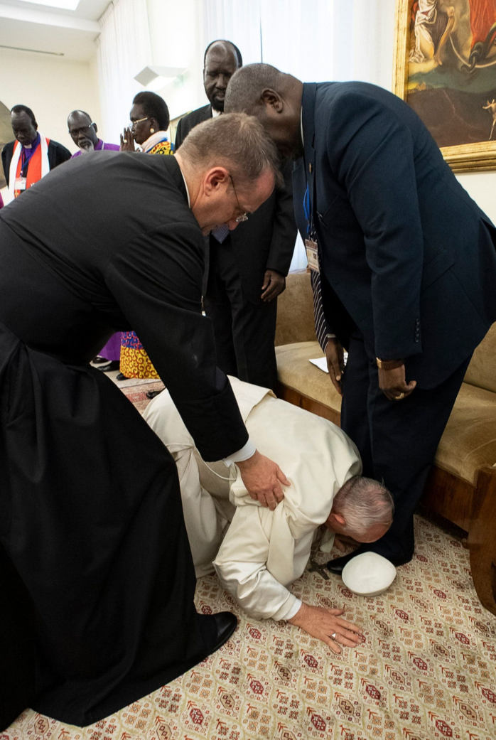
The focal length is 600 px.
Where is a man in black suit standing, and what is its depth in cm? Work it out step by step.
Pixel: (243, 254)
Edges: (222, 40), (258, 384)
Size in pixels = sqrt((258 - 222)**2 + (384 - 40)**2) = 346 px
True size ~ 157.9 cm
Distance = focal length * true size / size in pixels = 600 * 157.9 / 346 = 273.8 cm
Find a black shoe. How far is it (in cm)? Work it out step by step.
Pixel: (359, 551)
Edges: (326, 563), (412, 554)
Size in pixels = sqrt((412 - 326)**2 + (563 - 554)**2) = 86 px
True size ~ 30.4 cm
Distance = focal length * true size / size in pixels = 600 * 30.4 / 86 = 212.1 cm
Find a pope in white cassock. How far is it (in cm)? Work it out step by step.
Pixel: (286, 528)
Edges: (164, 391), (348, 644)
Size in pixels = sqrt((348 - 164)**2 + (644 - 391)**2) = 313 px
True size ~ 95.8 cm
Distance = focal length * true size / size in pixels = 600 * 95.8 / 313 = 183.6 cm
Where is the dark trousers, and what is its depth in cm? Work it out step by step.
Pixel: (394, 437)
Edges: (361, 338), (409, 555)
Size in pixels = sqrt((409 - 361)**2 + (555 - 338)**2) = 222 px
True size ~ 73.0 cm
Distance = focal length * true size / size in pixels = 600 * 73.0 / 222 = 197.3 cm
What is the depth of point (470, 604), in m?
1.93
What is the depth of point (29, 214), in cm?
140.1
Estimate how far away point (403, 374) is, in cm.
175.7
